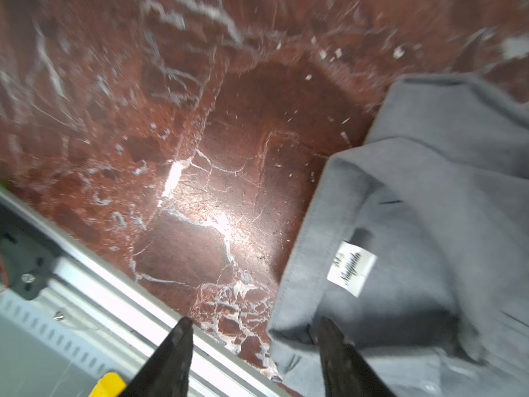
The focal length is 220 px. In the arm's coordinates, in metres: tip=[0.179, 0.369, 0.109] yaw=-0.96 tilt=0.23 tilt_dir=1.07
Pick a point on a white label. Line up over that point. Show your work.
White label: pixel (352, 263)
Spot straight below the gripper: (263, 225)
Error right in the image ≈ 0.067 m
Error up in the image ≈ -0.010 m
Image right, in the arm's axes = (cos(yaw), sin(yaw)) = (cos(-0.96), sin(-0.96)) = (0.574, -0.819)
Image up, in the arm's axes = (-sin(yaw), cos(yaw)) = (0.819, 0.574)
Move = error right · image right + error up · image up = 0.067 · (0.574, -0.819) + (-0.010) · (0.819, 0.574) = (0.030, -0.061) m
Target = tip + move = (0.179, 0.369) + (0.030, -0.061) = (0.209, 0.308) m
Length of the move = √(0.030² + (-0.061)²) = 0.068 m
Lined up before the move (within 0.02 m)? 0.068 ≥ 0.02, so no
